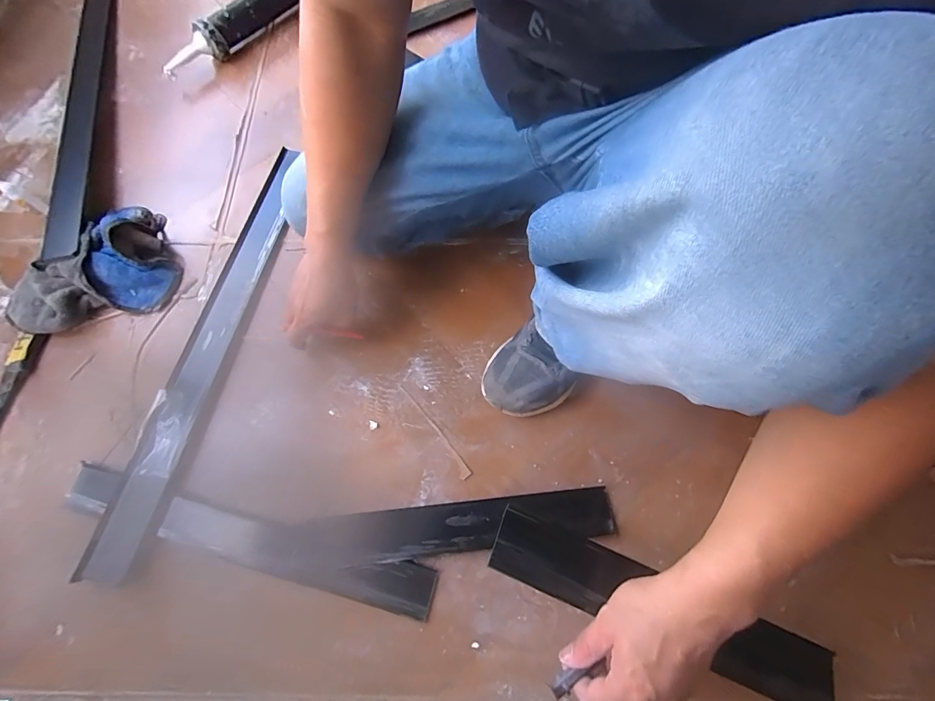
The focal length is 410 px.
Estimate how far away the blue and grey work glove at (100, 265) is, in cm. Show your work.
Opposite edges: (5, 317), (180, 258)
Actual size ~ 27.6 cm
Apparent size = sqrt((180 - 5)**2 + (317 - 258)**2) = 185 px
Depth = focal length * actual size / apparent size = 410 * 27.6 / 185 = 61.2 cm
